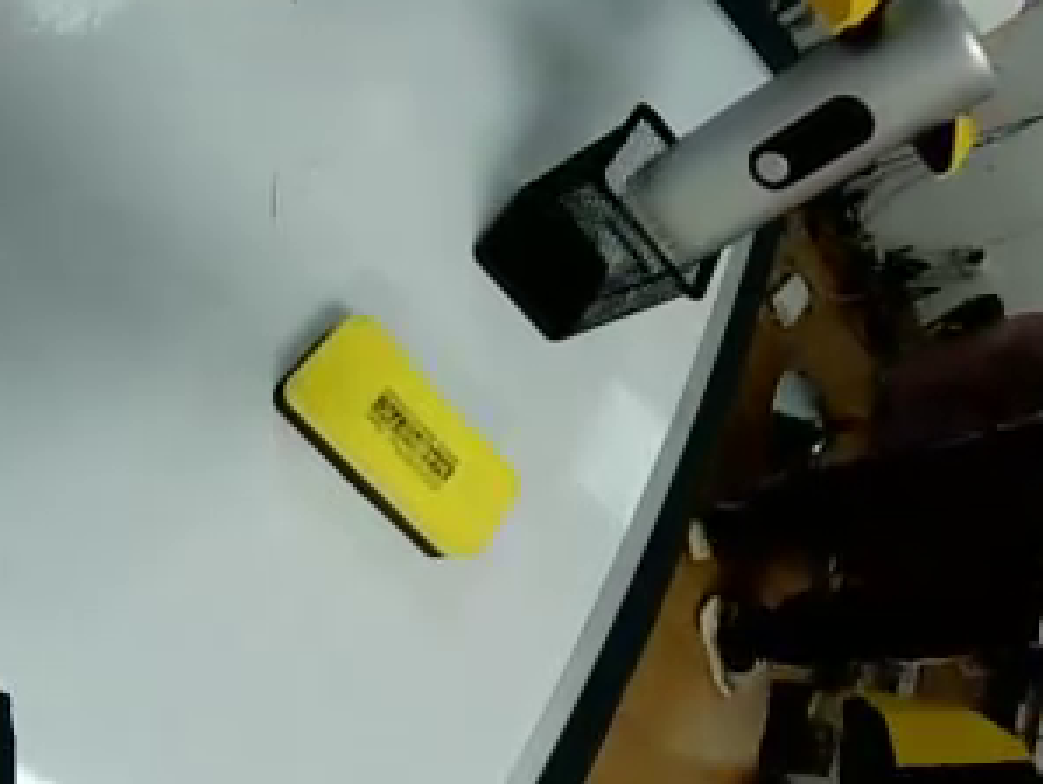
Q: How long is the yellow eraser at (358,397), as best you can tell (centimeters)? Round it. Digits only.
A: 11
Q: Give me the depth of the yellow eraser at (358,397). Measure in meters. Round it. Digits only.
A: 0.30
